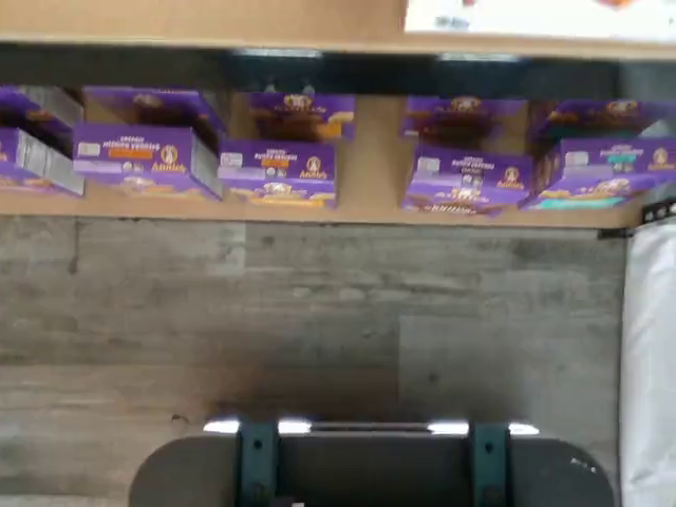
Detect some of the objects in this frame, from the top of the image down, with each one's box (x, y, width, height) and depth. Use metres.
- purple snack box: [0, 86, 83, 70]; 0.845 m
- purple snack box: [83, 87, 143, 66]; 0.824 m
- purple snack box: [248, 93, 107, 49]; 0.846 m
- purple snack box: [402, 96, 125, 46]; 0.835 m
- purple snack box: [530, 100, 146, 38]; 0.839 m
- purple snack box: [74, 124, 148, 76]; 0.739 m
- purple snack box: [0, 128, 84, 68]; 0.776 m
- purple snack box: [526, 137, 150, 72]; 0.743 m
- purple snack box: [219, 140, 118, 67]; 0.742 m
- purple snack box: [403, 145, 130, 70]; 0.737 m
- white plastic bag: [620, 223, 56, 284]; 0.955 m

